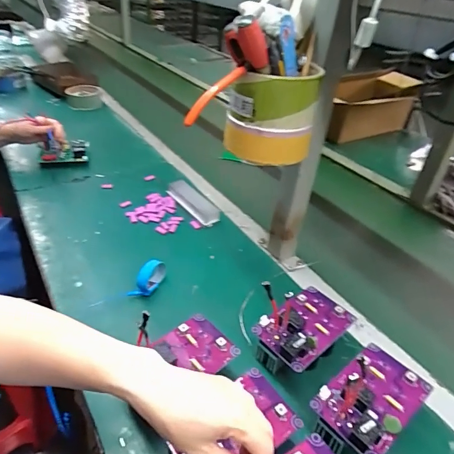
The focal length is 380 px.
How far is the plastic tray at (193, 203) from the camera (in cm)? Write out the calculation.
Edges: (171, 182), (216, 222)
Physical span ≈ 13.6 cm
Span in the image = √((216 - 171)² + (222 - 182)²) = 60 px
Distance = focal length · physical span / span in the image = 380 · 13.6 / 60 = 86.1 cm
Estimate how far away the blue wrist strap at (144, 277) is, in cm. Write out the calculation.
Edges: (158, 260), (141, 296)
Physical span ≈ 6.9 cm
Span in the image = √((158 - 141)² + (296 - 260)²) = 40 px
Distance = focal length · physical span / span in the image = 380 · 6.9 / 40 = 65.5 cm
